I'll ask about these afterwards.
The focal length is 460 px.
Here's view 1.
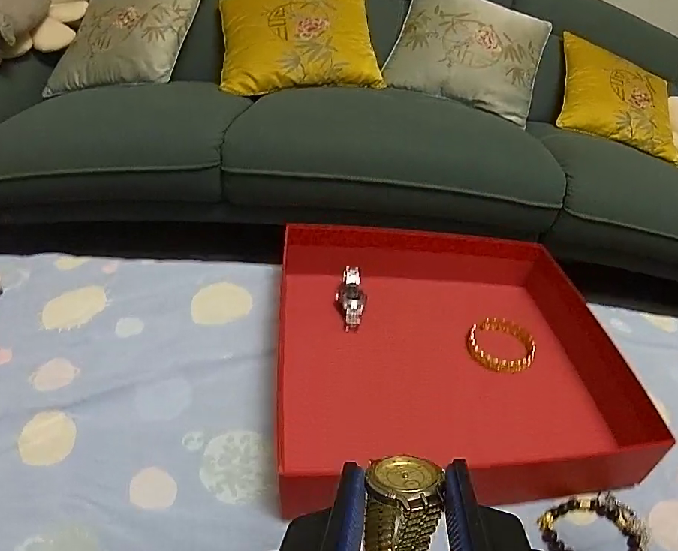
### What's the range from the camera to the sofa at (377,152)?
874 mm from the camera.

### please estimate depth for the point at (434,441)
Maybe 274 mm.

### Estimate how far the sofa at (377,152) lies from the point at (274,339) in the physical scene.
Around 616 mm.

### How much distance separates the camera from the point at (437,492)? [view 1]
About 105 mm.

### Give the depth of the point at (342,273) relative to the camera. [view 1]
Maybe 415 mm.

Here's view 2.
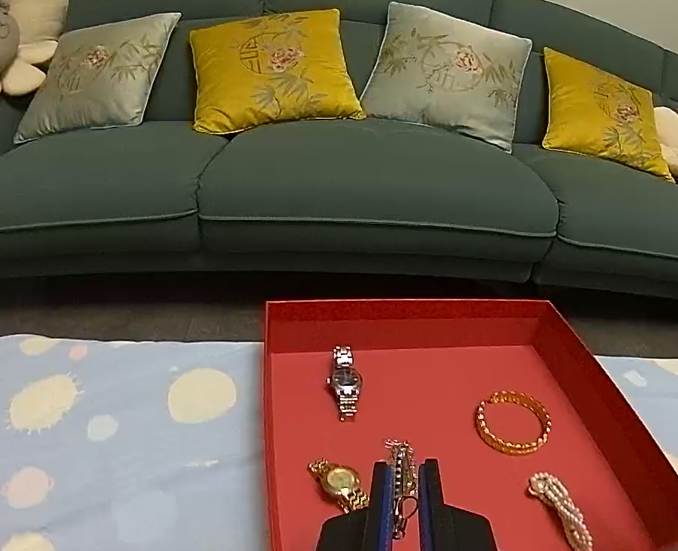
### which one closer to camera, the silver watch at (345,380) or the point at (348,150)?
Pretty sure it's the silver watch at (345,380).

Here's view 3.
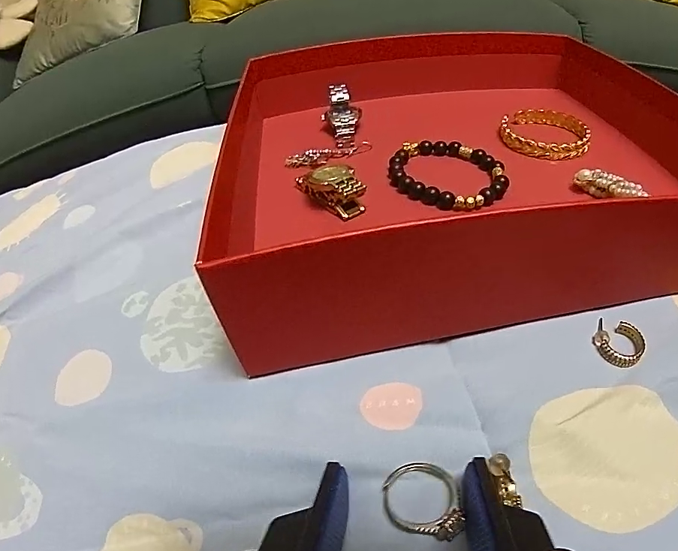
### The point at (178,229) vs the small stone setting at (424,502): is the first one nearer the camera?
No.

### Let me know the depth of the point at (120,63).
Roughly 804 mm.

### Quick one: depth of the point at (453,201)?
Looks like 206 mm.

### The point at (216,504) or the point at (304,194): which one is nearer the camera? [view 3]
The point at (216,504) is closer.

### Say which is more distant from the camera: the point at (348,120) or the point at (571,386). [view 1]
I think the point at (348,120).

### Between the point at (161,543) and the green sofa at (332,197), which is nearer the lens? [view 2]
The point at (161,543), it seems.

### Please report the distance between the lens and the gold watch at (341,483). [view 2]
I'd estimate 244 mm.

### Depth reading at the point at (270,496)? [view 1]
I'd say 233 mm.

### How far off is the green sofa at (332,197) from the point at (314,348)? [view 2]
~511 mm

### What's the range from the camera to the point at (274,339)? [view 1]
Around 340 mm.

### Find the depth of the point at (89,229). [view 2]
Its depth is about 810 mm.

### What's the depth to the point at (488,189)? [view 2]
Roughly 869 mm.

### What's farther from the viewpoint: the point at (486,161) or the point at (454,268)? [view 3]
the point at (486,161)

